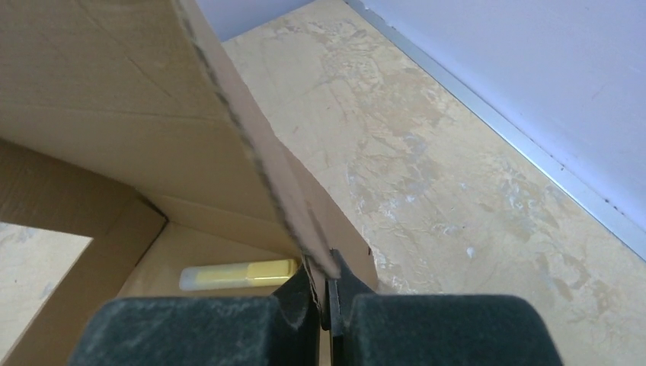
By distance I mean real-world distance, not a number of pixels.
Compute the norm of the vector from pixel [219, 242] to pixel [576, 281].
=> Approx. 321 millimeters
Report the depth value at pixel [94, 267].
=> Approx. 296 millimeters
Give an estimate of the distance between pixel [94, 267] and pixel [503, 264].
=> Approx. 362 millimeters
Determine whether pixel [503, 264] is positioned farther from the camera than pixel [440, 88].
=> No
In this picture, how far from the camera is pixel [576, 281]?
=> Approx. 265 millimeters
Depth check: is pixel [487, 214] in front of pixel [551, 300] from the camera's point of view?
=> No
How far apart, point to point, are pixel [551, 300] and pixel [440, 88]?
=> Approx. 266 millimeters
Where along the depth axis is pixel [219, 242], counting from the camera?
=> Approx. 336 millimeters
